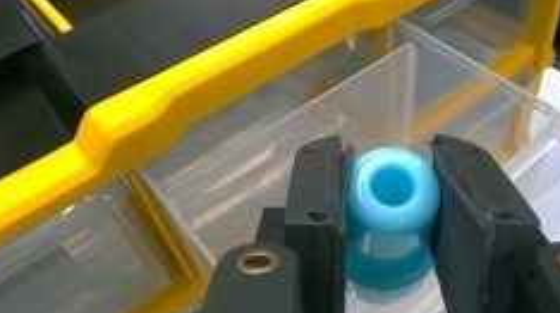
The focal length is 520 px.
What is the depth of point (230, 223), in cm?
19.5
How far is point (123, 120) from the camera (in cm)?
15.6
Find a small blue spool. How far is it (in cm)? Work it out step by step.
Position in the image: (393, 192)
Opposite edges: (393, 146), (393, 299)
Apparent span = 299 - 146 = 153 px
Physical span ~ 2.8 cm
Distance from the camera = focal length * physical span / apparent span = 520 * 2.8 / 153 = 9.5 cm
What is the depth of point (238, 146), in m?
0.18
